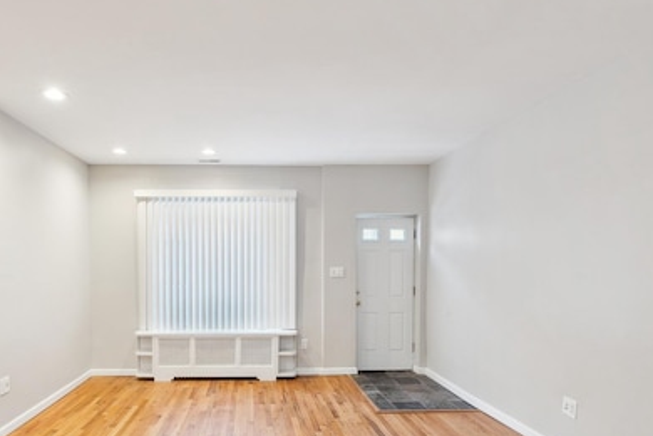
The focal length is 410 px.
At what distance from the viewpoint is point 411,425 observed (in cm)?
351

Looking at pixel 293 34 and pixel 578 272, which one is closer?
pixel 293 34

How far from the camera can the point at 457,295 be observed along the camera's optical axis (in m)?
4.55

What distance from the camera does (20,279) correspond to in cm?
310

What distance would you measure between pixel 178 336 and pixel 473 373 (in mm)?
3223

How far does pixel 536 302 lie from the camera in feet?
11.0

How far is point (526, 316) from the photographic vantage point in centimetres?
344

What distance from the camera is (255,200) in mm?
5023

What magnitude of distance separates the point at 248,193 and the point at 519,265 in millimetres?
2965

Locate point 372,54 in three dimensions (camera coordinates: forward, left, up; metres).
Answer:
(2.53, -0.23, 0.92)

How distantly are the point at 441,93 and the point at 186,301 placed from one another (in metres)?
3.53

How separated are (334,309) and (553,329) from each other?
2.49 m

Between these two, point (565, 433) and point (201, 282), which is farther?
point (201, 282)

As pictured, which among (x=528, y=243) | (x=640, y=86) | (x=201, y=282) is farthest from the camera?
(x=201, y=282)

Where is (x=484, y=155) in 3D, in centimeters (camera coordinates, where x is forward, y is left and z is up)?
(417, -142, 55)

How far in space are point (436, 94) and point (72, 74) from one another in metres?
2.50

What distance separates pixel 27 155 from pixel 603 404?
4729 mm

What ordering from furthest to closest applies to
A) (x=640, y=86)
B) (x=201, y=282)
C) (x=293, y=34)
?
(x=201, y=282) → (x=640, y=86) → (x=293, y=34)

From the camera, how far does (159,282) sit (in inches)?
186

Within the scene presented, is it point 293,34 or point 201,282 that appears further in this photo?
point 201,282

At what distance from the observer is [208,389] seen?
13.9ft

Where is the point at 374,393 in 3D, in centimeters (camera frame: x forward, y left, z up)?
(434, -47, -189)

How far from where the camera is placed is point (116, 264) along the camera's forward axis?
469cm
